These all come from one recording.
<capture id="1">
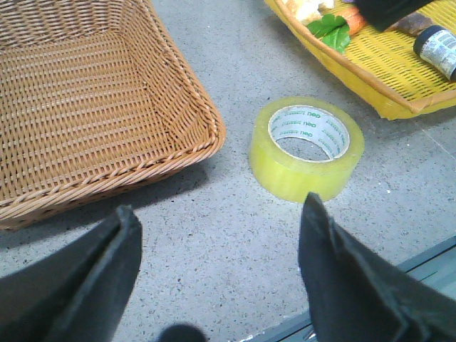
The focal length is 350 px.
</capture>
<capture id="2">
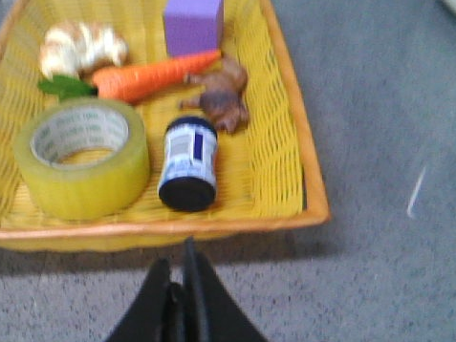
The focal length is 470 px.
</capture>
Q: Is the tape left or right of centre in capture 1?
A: right
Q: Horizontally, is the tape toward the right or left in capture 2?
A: left
